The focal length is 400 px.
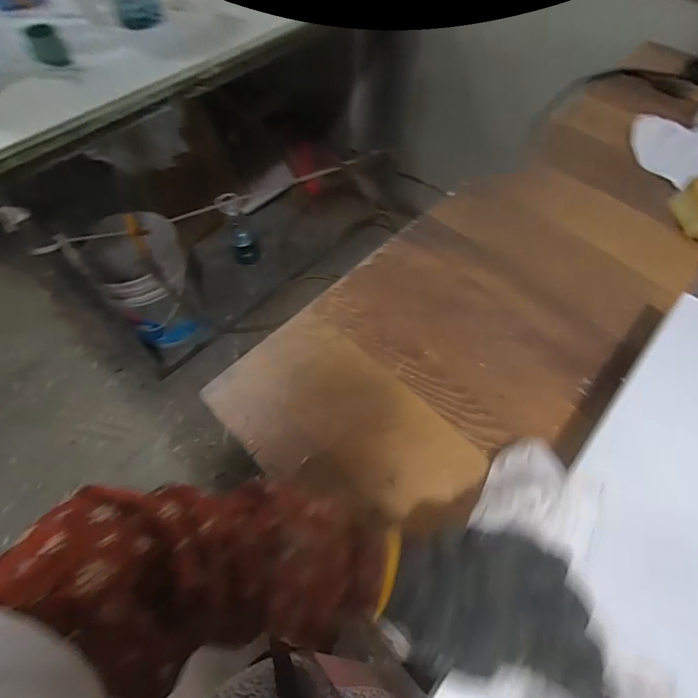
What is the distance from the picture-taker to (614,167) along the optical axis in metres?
0.650

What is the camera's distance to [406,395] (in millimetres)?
437

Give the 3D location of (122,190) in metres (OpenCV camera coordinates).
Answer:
(-0.631, -0.443, 1.113)

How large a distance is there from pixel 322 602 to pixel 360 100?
164.9 centimetres

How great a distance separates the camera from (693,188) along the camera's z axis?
1.782 feet

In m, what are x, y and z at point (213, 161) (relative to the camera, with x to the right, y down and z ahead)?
(-0.450, -0.623, 1.326)

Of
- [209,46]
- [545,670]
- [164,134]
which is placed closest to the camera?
[545,670]

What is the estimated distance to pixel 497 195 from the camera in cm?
57.5

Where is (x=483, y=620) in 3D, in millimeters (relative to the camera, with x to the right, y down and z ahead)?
(84, 169, 248)

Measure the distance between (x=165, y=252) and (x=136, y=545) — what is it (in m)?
1.007

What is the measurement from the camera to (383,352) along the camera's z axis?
46.6 centimetres

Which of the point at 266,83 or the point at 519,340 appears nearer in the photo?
the point at 519,340

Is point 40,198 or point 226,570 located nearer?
point 226,570

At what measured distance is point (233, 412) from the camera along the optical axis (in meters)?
0.436

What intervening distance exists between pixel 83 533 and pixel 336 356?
0.298 m

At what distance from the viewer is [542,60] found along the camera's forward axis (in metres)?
1.066

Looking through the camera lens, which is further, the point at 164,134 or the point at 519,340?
the point at 164,134

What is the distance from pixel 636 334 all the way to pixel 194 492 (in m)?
0.493

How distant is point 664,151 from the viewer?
2.034 ft

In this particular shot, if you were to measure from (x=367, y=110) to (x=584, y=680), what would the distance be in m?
1.660

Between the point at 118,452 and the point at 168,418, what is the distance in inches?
6.59

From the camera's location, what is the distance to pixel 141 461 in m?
1.256

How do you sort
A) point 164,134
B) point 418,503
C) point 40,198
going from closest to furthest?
point 418,503 → point 40,198 → point 164,134
